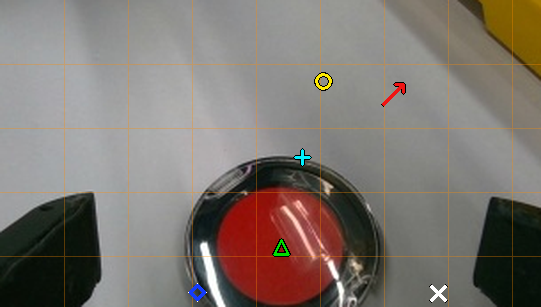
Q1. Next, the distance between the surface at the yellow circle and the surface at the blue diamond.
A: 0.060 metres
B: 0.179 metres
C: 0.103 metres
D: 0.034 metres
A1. C

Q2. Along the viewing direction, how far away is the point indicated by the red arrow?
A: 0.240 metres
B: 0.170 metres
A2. B

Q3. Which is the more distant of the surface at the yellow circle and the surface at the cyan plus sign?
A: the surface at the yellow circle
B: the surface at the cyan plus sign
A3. A

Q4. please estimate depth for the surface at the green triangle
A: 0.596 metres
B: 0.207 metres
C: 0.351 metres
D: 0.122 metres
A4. D

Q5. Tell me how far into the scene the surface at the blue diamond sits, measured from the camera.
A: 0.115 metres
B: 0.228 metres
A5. A

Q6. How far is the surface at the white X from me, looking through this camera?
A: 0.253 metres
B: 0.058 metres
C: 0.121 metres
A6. C

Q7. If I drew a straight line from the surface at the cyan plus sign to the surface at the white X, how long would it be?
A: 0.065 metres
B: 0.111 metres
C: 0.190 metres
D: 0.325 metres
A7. A

